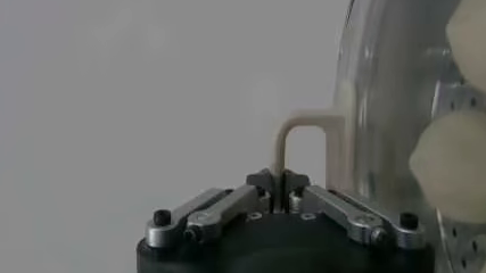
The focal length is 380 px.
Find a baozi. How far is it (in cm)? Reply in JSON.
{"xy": [461, 165], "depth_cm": 23.2}
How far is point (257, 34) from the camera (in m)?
0.517
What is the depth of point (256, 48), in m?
0.517
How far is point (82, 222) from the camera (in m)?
0.525
